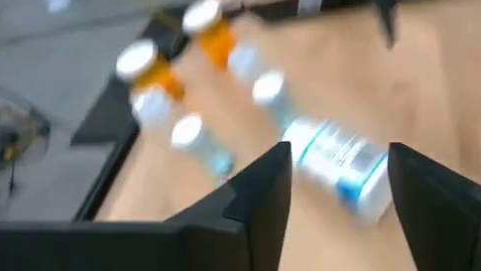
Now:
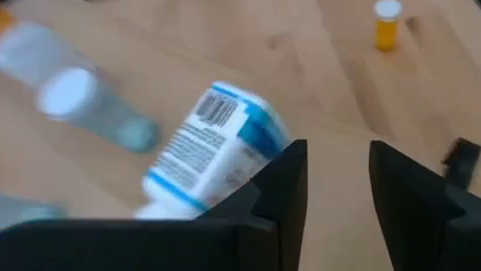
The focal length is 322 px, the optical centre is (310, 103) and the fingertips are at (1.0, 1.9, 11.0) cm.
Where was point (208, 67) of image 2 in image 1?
[343, 95]
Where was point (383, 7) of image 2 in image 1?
out of view
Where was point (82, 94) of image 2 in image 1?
[278, 90]
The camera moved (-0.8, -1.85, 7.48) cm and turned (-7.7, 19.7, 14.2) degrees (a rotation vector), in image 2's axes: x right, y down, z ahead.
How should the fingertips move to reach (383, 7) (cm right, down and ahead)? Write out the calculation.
Match in image 1: out of view, so can't triangulate
Depth ~ 33.8 cm
Right of the camera = (x - centre x) * depth / focal length = (383 - 310) * 33.8 / 322 = 7.7 cm
Down from the camera = (y - centre y) * depth / focal length = (7 - 103) * 33.8 / 322 = -10.1 cm
Offset = (right, down, depth) - fingertips = (7.7, -10.1, 33.8) - (1.0, 1.9, 11.0) = (6.7, -12.0, 22.8) cm
Would the fingertips close on that exact spot? no
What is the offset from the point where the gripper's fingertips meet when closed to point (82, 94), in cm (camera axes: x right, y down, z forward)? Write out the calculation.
Match in image 1: (278, 90)
Lens distortion: small
Without the rotation = (278, 90) rotated by (7.7, -19.7, -14.2) degrees = (149, 67)
Shift in x = 149 - 82 = 67 px
Pixels from centre = 149 - 310 = -161 px
Depth = (focal length * move right - pixels from centre * move ahead) / shift = (322 * (-0.8) - (-161) * 7.48) / 67 = (-257.6 - (-1204.28)) / 67 = 946.68 / 67 = 14.1 cm
Right of the camera = (x - centre x) * depth / focal length = (82 - 310) * 14.1 / 322 = -10.0 cm
Down from the camera = (y - centre y) * depth / focal length = (94 - 103) * 14.1 / 322 = -0.4 cm
Offset = (right, down, depth) - fingertips = (-10.0, -0.4, 14.1) - (1.0, 1.9, 11.0) = (-11.0, -2.3, 3.1) cm
Would the fingertips close on that exact spot? no
